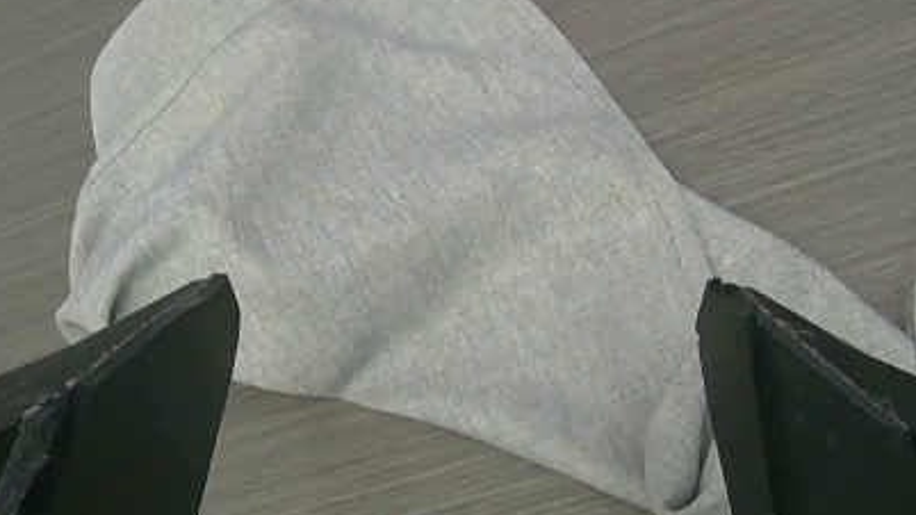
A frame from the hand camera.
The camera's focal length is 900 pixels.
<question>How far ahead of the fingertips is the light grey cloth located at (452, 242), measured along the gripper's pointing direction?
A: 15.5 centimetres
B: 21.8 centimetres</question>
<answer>A</answer>
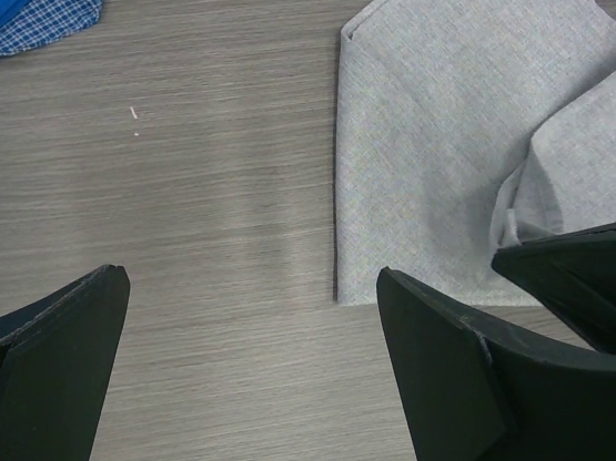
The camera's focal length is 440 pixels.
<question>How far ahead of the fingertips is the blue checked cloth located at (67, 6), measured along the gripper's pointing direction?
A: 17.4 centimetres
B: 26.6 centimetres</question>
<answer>B</answer>
